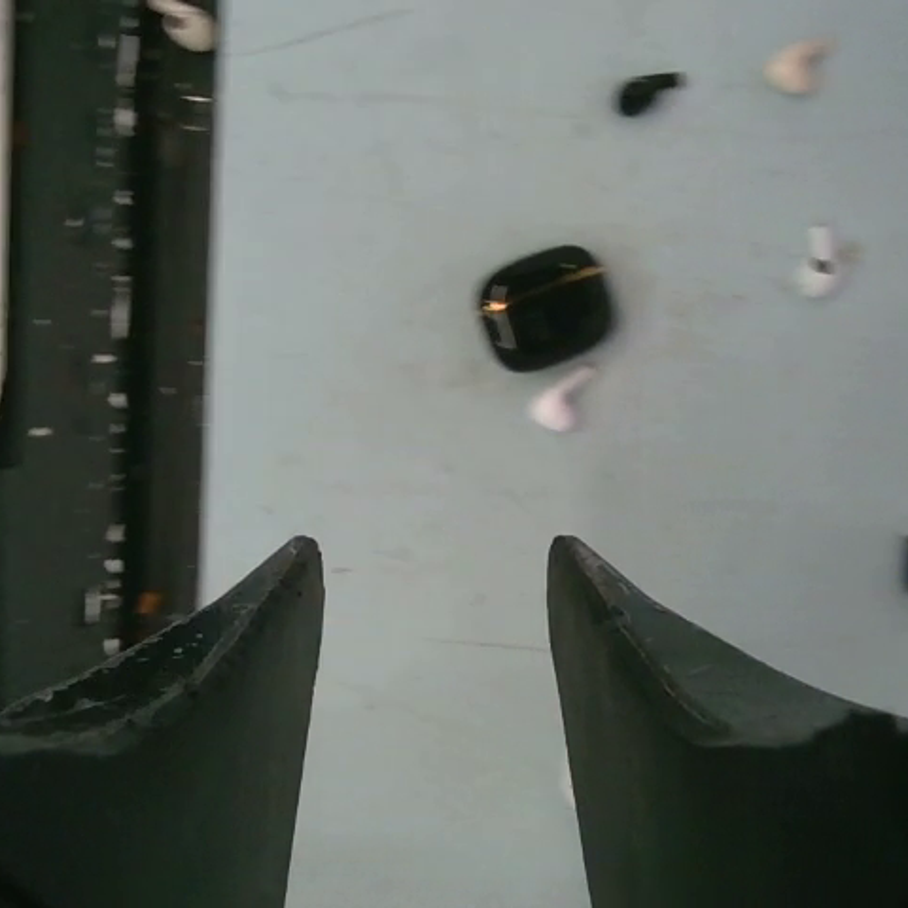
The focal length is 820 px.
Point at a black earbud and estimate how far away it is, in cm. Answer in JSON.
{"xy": [638, 93], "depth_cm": 33.1}
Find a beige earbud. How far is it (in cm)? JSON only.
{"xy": [793, 65], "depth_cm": 33.6}
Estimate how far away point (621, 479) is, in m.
0.345
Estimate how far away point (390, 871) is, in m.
0.348
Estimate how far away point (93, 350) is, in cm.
32.5
